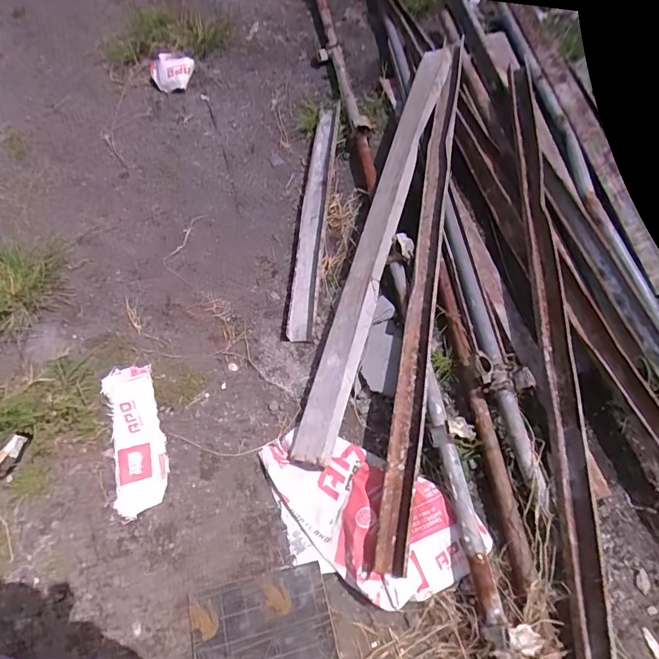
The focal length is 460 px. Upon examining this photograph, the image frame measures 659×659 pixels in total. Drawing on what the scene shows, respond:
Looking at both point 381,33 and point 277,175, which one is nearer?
point 277,175

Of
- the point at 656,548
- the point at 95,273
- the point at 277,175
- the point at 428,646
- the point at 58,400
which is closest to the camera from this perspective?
the point at 428,646

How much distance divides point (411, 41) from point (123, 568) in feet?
6.65

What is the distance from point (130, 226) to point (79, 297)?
0.29 m

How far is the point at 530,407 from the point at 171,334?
1080mm

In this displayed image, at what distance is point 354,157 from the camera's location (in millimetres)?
1737

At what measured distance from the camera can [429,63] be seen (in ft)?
5.82

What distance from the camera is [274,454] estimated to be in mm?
1242

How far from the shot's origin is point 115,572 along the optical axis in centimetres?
111.1

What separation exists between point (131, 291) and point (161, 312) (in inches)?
4.53

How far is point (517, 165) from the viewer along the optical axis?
1.56 metres

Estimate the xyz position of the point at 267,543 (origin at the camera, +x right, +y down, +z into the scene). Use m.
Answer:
(-0.153, 0.529, 1.133)

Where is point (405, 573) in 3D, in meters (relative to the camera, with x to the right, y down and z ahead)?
(0.174, 0.555, 1.045)

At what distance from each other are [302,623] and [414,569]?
0.934ft

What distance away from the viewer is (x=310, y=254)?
1.54 metres

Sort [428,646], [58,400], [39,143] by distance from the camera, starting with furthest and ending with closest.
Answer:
1. [39,143]
2. [58,400]
3. [428,646]

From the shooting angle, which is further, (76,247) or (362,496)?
(76,247)

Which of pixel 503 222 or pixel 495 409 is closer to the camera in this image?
pixel 495 409

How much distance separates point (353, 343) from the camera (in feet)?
4.19

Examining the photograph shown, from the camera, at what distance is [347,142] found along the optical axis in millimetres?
1774

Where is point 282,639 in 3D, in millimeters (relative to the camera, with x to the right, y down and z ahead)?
(-105, 698, 1032)

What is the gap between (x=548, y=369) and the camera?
1.23 m

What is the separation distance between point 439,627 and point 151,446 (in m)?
0.85
